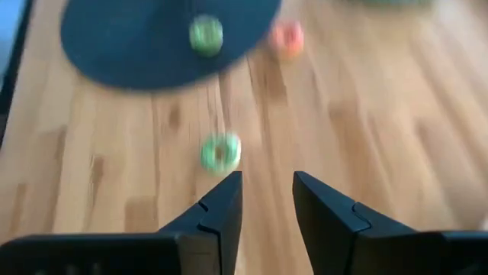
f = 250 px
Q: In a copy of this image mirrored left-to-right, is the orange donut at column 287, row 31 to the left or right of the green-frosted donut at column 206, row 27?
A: left
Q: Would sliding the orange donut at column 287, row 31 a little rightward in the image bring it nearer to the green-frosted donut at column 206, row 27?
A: no
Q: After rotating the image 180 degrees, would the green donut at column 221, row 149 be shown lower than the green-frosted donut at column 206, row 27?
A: no
